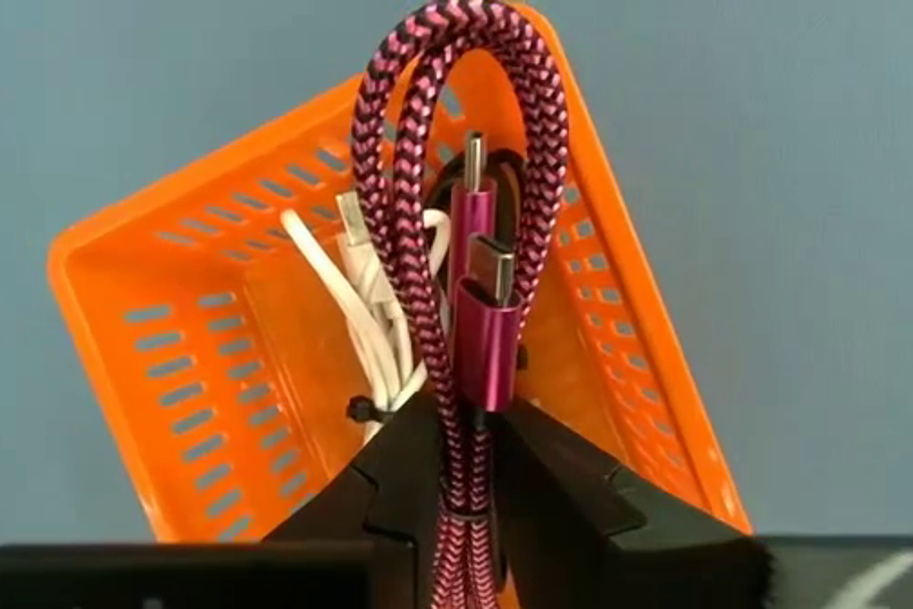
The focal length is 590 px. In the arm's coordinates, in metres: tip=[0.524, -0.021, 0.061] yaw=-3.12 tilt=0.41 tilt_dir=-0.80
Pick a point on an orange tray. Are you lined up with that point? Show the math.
Orange tray: pixel (142, 299)
Going straight down, the gripper lands at: (475, 421)
Error right in the image ≈ -0.085 m
Error up in the image ≈ 0.021 m
Image right, in the arm's axes = (cos(yaw), sin(yaw)) = (cos(-3.12), sin(-3.12)) = (-1.000, -0.022)
Image up, in the arm's axes = (-sin(yaw), cos(yaw)) = (0.022, -1.000)
Move = error right × image right + error up × image up = -0.085 × (-1.000, -0.022) + 0.021 × (0.022, -1.000) = (0.085, -0.019) m
Goal = tip + move = (0.524, -0.021) + (0.085, -0.019) = (0.609, -0.040) m
Length of the move = √(0.085² + (-0.019)²) = 0.087 m
Lined up (within 0.02 m)? 0.087 ≥ 0.02, so no
